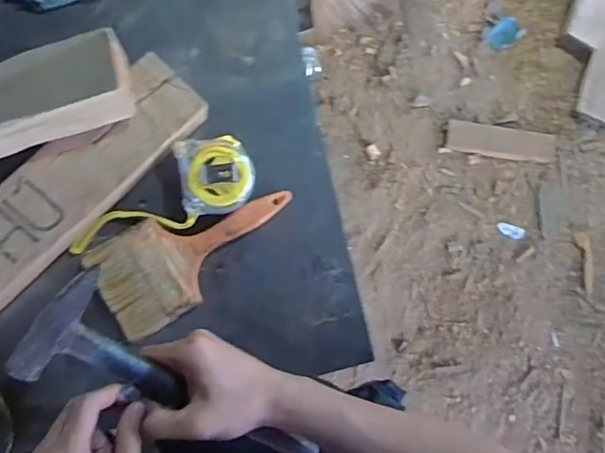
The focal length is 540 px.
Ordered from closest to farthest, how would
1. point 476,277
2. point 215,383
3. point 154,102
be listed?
point 215,383 → point 154,102 → point 476,277

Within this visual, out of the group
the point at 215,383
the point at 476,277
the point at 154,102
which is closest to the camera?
the point at 215,383

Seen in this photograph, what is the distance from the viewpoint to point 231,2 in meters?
0.55

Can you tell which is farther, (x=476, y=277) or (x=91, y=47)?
(x=476, y=277)

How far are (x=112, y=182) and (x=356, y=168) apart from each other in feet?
3.03

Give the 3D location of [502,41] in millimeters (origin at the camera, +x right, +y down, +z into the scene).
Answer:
(532, -493, 1451)

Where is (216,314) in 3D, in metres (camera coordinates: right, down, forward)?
(-0.079, 0.081, 0.503)

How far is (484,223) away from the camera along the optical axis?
4.533 feet

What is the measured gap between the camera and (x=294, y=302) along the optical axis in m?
0.52

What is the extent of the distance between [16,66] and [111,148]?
0.321 ft

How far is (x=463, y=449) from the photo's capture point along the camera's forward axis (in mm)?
435

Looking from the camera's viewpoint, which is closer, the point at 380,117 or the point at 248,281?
the point at 248,281

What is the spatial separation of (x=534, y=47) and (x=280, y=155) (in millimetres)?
1204

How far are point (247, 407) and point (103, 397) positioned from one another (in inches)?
4.29

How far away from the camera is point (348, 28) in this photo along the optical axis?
4.551 feet

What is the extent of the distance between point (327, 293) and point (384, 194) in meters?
0.83

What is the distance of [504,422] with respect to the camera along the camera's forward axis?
129.6cm

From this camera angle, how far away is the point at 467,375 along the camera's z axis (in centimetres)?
129.1

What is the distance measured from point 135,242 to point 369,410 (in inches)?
9.79

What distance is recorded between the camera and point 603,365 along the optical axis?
134.2 centimetres

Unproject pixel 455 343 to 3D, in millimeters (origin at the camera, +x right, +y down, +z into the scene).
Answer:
(367, 281, 1303)

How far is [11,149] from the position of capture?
460 mm
